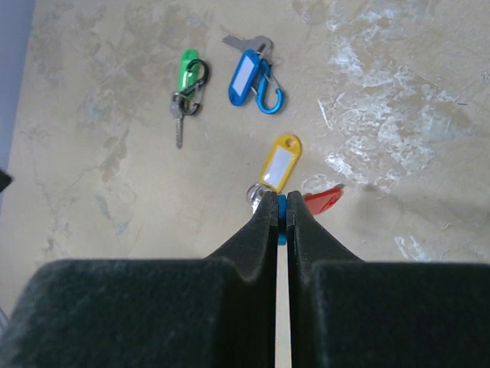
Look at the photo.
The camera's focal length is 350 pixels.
Q: I need the length of the yellow-tagged key at column 284, row 153. Use millimetres. Number only.
A: 44
Q: Could you figure out which of the blue-tagged key at column 248, row 69 and the green-tagged key at column 187, row 78 is farther away?
A: green-tagged key
Q: How far does the yellow-tagged key at column 284, row 153 lie from the point of view of this shot? Use millimetres. Number only.
A: 255
